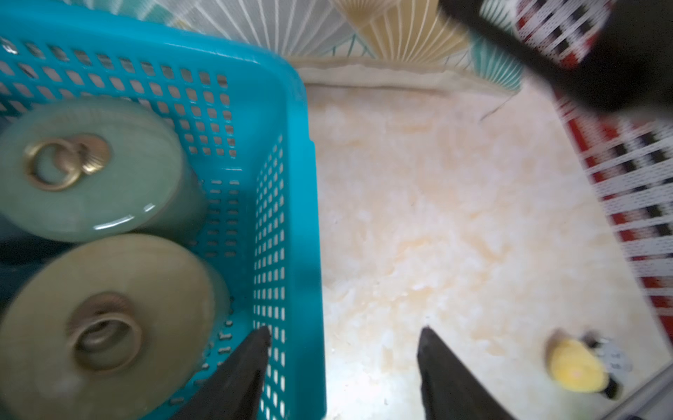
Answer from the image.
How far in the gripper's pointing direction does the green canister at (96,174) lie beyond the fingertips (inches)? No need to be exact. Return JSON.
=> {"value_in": 2}
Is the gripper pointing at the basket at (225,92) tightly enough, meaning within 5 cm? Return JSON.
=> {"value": false}
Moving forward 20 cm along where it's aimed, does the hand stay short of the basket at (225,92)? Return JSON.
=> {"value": false}
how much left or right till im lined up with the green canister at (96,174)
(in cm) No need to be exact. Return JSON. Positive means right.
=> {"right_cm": -12}
